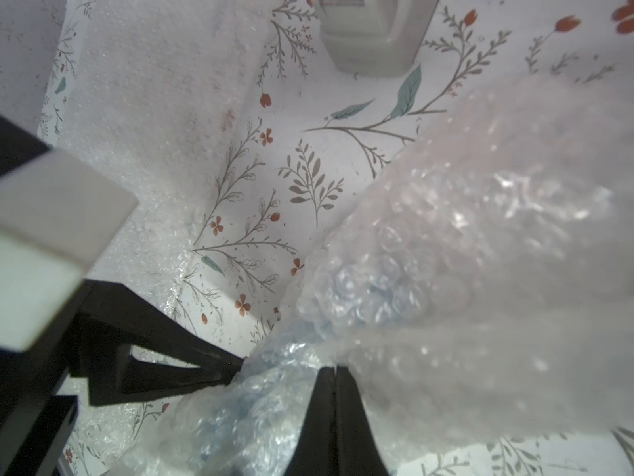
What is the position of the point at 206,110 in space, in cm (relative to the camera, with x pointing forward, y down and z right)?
(23.2, -10.1, -9.3)

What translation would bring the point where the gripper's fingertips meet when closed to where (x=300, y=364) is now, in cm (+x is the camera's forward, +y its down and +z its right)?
(2.7, 0.4, -1.5)

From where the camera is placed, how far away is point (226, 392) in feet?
0.461

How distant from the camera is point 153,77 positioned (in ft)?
0.907

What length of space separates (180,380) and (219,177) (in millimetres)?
136

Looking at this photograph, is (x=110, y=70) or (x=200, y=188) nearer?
(x=200, y=188)

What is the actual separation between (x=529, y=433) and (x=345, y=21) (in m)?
0.189

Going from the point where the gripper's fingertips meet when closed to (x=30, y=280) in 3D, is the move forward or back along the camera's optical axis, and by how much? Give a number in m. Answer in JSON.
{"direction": "back", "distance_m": 0.038}

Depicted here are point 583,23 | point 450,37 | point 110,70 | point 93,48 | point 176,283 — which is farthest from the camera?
point 93,48

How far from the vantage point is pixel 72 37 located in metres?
0.383

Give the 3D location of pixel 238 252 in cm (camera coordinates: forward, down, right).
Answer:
(20.5, 1.0, -5.8)

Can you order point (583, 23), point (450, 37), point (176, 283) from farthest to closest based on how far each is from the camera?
point (176, 283), point (450, 37), point (583, 23)

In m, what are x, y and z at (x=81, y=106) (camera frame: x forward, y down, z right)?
(0.357, -0.156, -0.298)

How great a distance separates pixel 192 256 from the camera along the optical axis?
9.11 inches

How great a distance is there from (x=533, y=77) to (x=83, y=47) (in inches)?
19.60

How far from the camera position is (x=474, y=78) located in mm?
128

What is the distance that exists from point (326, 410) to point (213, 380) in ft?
0.340

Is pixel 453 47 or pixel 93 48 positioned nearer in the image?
pixel 453 47

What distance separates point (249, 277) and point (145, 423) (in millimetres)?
169

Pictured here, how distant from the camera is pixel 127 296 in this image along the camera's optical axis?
135 millimetres

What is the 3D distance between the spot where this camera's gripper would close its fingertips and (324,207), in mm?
100

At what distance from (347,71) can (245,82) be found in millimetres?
89

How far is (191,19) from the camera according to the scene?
250 mm

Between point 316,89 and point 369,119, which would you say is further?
point 316,89

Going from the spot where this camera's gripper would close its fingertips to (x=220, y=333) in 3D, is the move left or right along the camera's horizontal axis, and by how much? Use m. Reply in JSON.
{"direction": "left", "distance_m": 0.080}

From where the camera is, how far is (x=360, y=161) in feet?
0.518

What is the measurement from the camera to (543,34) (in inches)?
4.51
